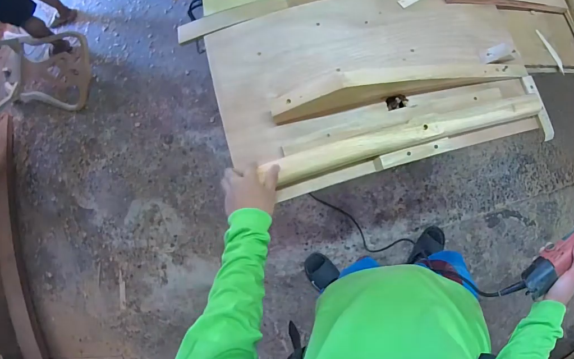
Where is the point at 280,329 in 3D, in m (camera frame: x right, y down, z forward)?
(-0.042, 0.631, 1.375)

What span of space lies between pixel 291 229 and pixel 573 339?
5.082 feet

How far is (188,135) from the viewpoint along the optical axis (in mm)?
1574

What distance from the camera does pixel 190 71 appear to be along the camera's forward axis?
161.1 cm

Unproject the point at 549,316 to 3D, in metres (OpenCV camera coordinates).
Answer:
(0.408, 0.206, 0.393)

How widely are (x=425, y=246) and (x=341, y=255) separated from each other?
37.2 cm

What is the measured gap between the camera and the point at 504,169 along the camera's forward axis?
136.8cm

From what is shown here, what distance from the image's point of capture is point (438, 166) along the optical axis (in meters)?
1.411

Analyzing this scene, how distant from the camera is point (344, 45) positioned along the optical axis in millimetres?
717

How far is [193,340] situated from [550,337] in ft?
1.754

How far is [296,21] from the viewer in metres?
0.722

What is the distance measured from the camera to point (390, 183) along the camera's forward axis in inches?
56.51

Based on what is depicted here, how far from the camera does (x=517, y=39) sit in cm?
71.0

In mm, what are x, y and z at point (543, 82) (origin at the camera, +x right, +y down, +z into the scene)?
(1289, -570, 1386)

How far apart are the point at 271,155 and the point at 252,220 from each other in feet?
0.561

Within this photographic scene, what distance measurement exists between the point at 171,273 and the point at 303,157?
109.5 centimetres

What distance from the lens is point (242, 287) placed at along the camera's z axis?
480 millimetres

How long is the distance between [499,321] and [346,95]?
1235mm
